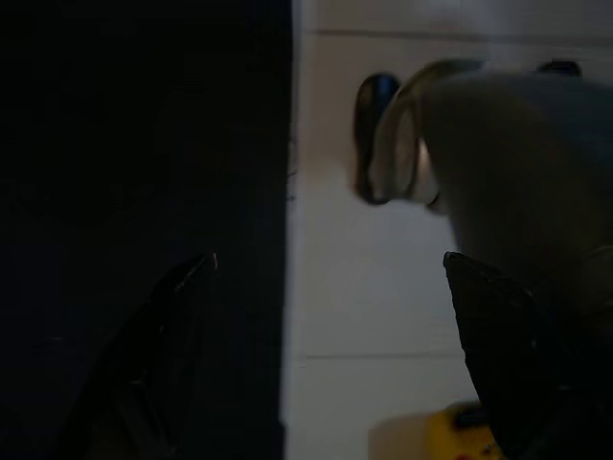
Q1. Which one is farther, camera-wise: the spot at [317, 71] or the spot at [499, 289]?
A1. spot at [317, 71]

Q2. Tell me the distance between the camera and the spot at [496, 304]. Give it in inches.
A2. 3.3

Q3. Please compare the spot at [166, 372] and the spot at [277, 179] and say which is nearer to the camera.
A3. spot at [166, 372]

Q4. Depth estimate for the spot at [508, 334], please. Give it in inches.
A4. 3.1

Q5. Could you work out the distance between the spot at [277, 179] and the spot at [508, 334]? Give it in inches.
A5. 19.8

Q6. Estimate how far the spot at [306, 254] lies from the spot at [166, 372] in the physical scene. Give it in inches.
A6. 20.9

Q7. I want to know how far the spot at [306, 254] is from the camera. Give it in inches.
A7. 23.8

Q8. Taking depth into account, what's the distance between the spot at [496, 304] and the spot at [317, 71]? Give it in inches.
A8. 19.8

